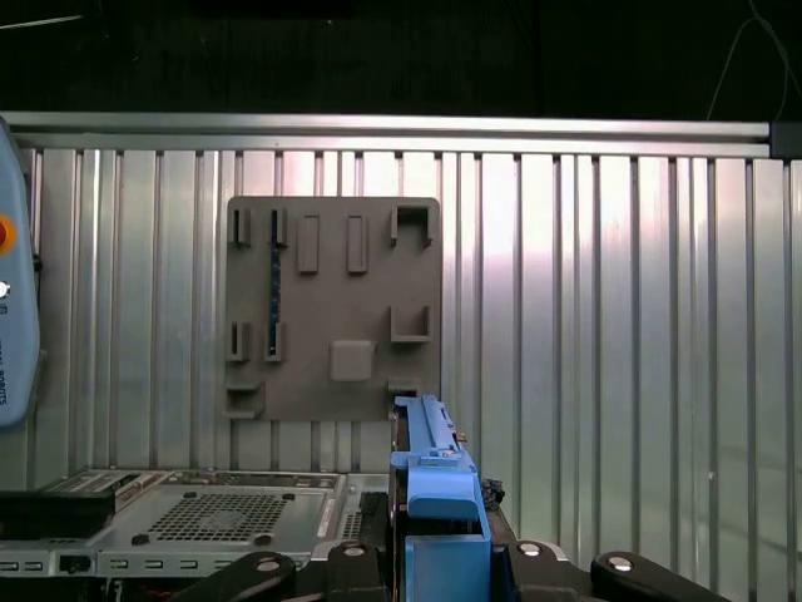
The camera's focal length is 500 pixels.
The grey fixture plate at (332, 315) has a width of 0.207 m.
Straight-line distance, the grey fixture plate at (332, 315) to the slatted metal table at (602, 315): 0.266 m.
